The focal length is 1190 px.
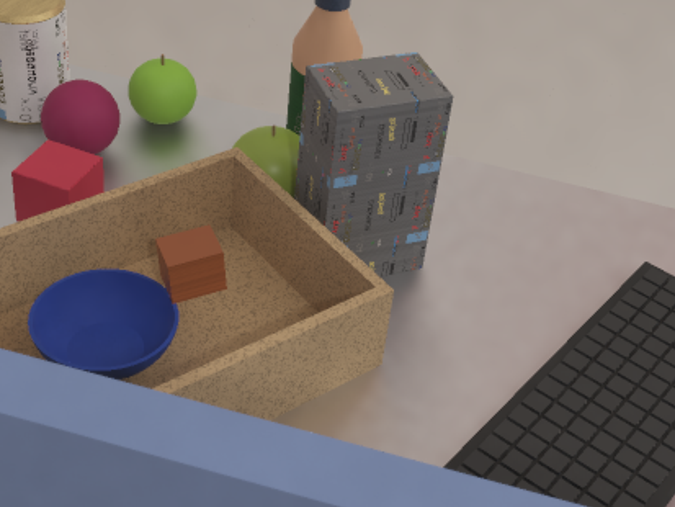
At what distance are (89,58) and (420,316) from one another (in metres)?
1.607

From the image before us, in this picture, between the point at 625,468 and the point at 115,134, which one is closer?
the point at 625,468

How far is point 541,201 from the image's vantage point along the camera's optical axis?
1.067 meters

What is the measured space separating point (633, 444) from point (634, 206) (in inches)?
12.05

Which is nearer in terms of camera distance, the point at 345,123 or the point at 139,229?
the point at 345,123

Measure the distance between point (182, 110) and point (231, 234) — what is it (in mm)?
156

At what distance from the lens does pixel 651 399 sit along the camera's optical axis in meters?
0.866

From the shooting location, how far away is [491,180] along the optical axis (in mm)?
1085

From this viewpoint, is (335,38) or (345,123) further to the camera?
(335,38)

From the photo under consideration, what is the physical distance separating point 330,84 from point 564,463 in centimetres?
31.6

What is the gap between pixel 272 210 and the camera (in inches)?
36.59

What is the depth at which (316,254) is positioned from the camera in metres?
0.898

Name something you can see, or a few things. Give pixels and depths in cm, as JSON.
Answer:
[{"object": "ball", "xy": [80, 116], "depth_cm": 100.9}, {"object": "bowl", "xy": [103, 323], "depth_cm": 89.1}, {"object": "can", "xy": [22, 48], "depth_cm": 102.8}, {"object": "box", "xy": [373, 156], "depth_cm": 88.1}]

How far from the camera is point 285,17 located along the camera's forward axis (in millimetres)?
2580

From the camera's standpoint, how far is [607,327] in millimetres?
922

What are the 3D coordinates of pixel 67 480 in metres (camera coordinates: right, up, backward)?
(-0.069, -0.058, -0.311)

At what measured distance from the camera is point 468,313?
37.21 inches

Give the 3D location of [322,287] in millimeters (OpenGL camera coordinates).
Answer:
(-11, -25, -907)
